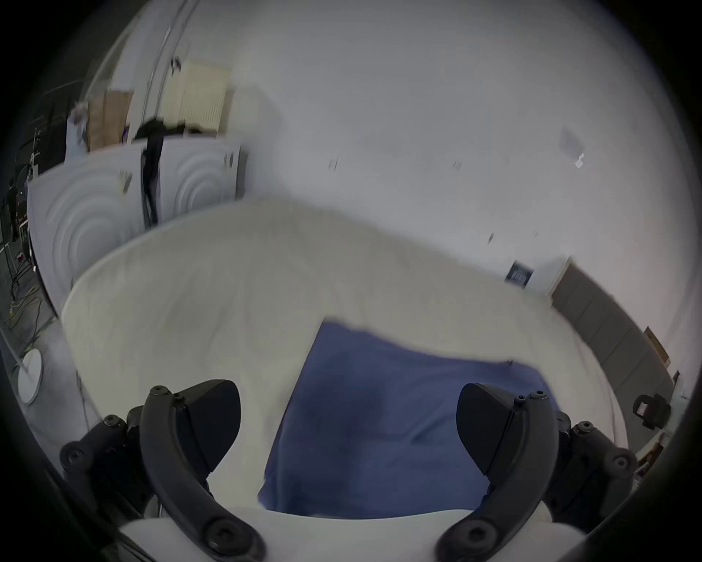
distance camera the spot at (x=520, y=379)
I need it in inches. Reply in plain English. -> Measured from the camera, the spot at (x=520, y=379) is 14.6 inches away.
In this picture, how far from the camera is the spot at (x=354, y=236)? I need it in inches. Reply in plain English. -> The camera is separated from the spot at (x=354, y=236) by 34.2 inches.
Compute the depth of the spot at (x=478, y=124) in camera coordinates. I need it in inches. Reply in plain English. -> The distance between the lens and the spot at (x=478, y=124) is 28.9 inches.
